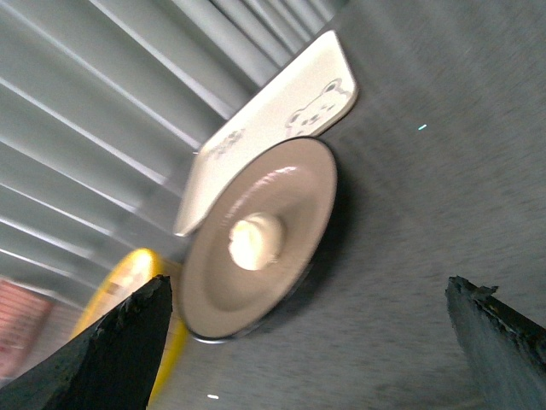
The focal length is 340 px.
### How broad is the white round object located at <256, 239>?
0.048 meters

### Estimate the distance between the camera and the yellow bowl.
0.505 meters

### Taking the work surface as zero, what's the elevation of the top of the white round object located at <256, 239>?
0.061 meters

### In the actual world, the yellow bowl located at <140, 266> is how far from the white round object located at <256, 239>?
0.270 meters

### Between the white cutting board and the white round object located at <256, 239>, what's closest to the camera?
the white round object

